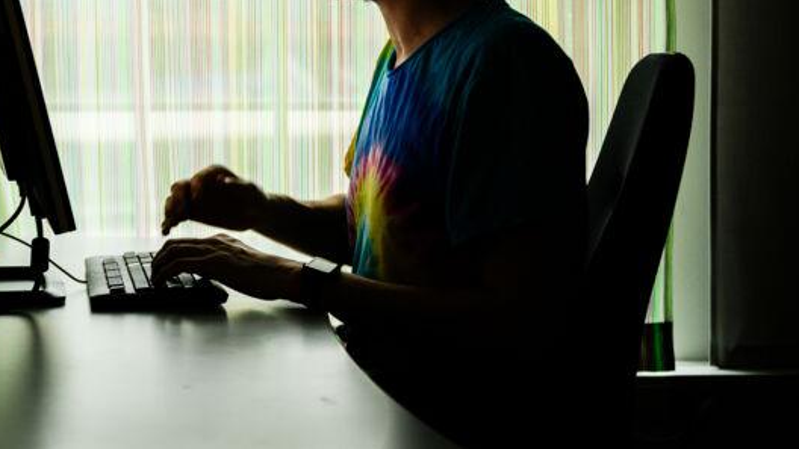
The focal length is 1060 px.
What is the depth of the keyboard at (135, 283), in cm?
129.0
